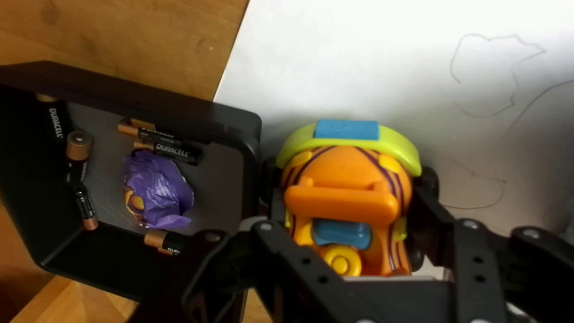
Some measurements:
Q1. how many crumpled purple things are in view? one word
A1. One

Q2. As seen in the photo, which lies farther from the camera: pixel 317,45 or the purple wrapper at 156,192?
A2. The purple wrapper at 156,192 is the farther one.

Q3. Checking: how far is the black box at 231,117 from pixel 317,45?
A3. Straight line: 56 mm.

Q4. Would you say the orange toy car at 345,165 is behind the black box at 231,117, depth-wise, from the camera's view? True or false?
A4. False

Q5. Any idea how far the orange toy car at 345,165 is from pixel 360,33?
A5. About 62 mm.

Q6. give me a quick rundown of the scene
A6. A black gripper is at an orange toy car with green and blue parts, over white paper with thin pencil lines on it. To the left is an open black box holding several batteries and a crumpled purple wrapper. Wooden surface shows around the edges.

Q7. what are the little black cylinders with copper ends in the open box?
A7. Duracell batteries

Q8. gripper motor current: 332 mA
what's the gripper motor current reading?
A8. The gripper motor current is 332 mA.

